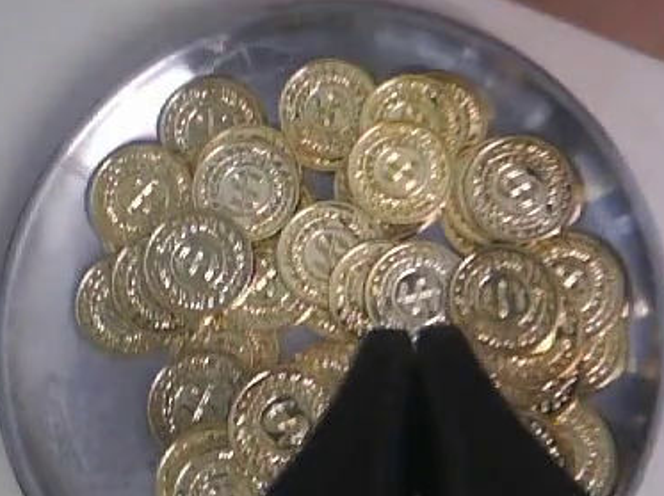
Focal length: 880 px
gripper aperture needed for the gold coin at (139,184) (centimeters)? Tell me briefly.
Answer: The gold coin at (139,184): about 3.3 centimetres.
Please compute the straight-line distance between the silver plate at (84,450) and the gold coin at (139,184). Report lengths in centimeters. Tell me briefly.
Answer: 8.2 centimetres or so.
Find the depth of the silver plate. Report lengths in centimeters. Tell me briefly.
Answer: About 26.7 centimetres.
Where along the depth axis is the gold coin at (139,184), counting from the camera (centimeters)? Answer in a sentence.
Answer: Its depth is about 28.4 centimetres.
